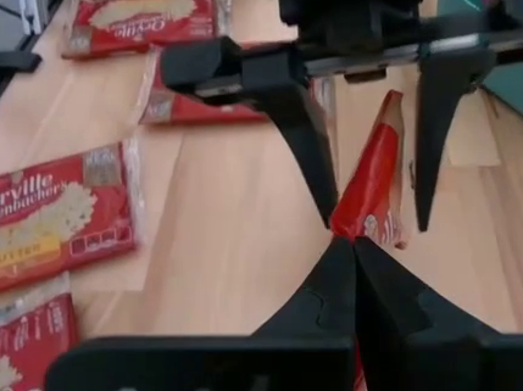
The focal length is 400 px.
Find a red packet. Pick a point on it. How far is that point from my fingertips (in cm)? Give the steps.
Where the fingertips would meet: at (355, 251), depth ≈ 10.9 cm
Red packet: at (118, 24), depth ≈ 42.5 cm
Ahead = object depth - fingertip depth = 42.5 - 10.9 = 31.6 cm
Right of the fingertips ≈ -22.5 cm
Down from the fingertips ≈ -19.2 cm
Total distance = √(ahead² + right² + down²) = √(31.6² + (-22.5)² + (-19.2)²) = 43.3 cm
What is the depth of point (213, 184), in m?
0.321
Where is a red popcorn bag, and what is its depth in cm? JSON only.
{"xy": [40, 219], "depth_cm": 29.0}
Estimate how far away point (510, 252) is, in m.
0.280
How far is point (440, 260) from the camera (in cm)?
27.9
